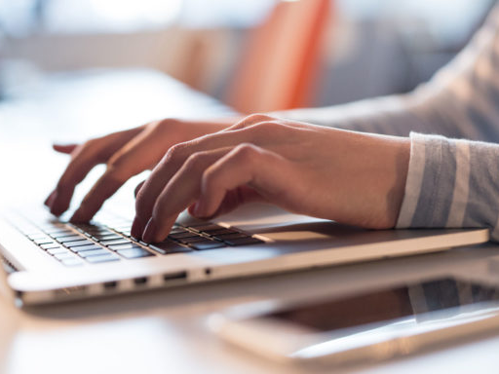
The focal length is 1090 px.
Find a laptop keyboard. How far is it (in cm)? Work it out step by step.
Location: (121, 241)
Edge pixels: (12, 223), (261, 241)
Span in the image = sqrt((261 - 12)^2 + (241 - 223)^2) = 250 px
Real span: about 11.8 cm
Distance = focal length * real span / span in the image = 1090 * 11.8 / 250 = 51.4 cm
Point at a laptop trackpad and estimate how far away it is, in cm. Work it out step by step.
Location: (285, 223)
Edge pixels: (214, 219), (366, 231)
Span in the image = sqrt((366 - 214)^2 + (231 - 219)^2) = 152 px
Real span: about 7.5 cm
Distance = focal length * real span / span in the image = 1090 * 7.5 / 152 = 53.8 cm
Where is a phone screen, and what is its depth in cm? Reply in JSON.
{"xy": [399, 303], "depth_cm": 41.3}
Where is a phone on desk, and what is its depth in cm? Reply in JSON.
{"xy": [378, 319], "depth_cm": 39.8}
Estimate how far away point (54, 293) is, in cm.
43.7
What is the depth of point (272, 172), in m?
0.48
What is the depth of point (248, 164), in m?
0.47
